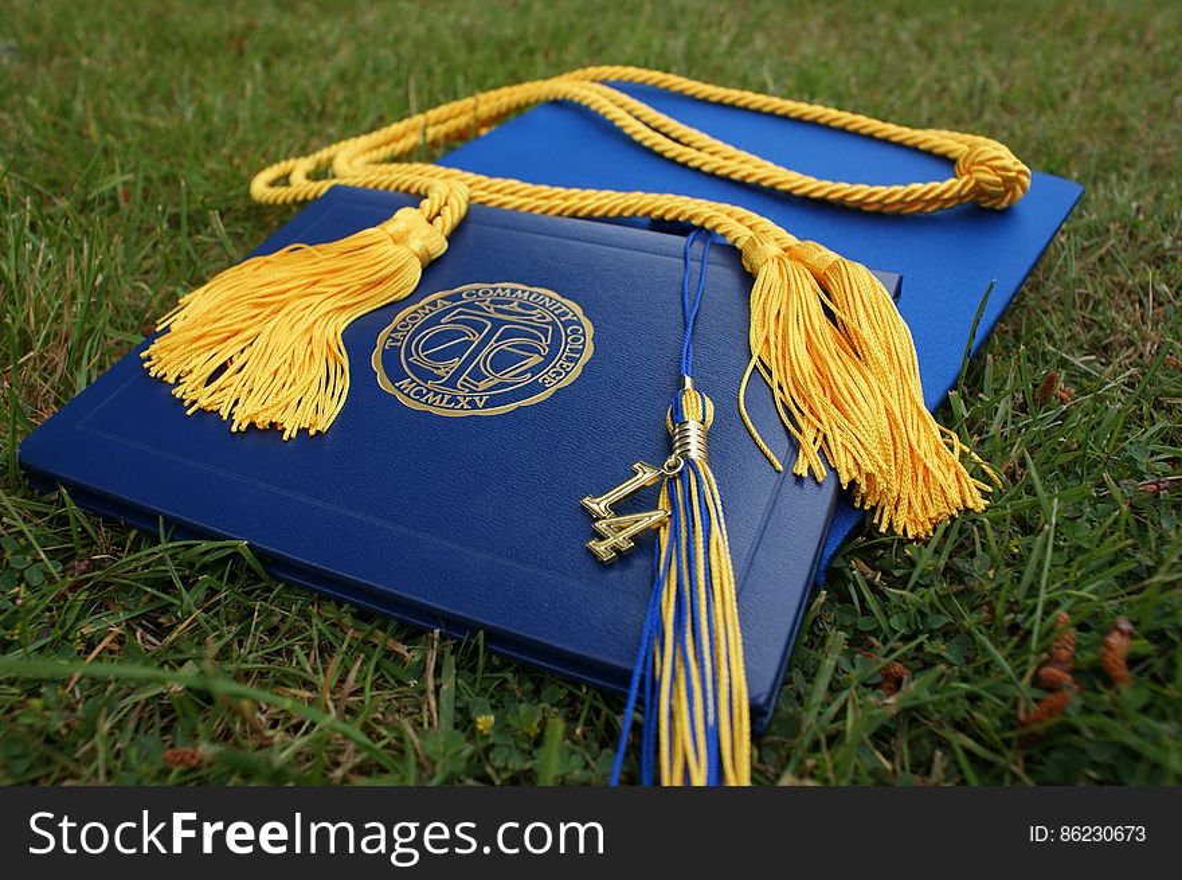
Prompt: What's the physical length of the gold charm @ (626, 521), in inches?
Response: About 1.3 inches, I think.

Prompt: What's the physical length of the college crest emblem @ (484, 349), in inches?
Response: About 2.7 inches, I think.

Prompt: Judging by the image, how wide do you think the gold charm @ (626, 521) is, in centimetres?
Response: It measures about 1.9 centimetres.

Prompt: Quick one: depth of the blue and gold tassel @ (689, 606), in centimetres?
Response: It's about 35.2 centimetres away.

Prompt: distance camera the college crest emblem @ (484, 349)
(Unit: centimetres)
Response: Maybe 43.0 centimetres.

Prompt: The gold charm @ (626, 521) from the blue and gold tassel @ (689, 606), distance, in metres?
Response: 0.031 metres or so.

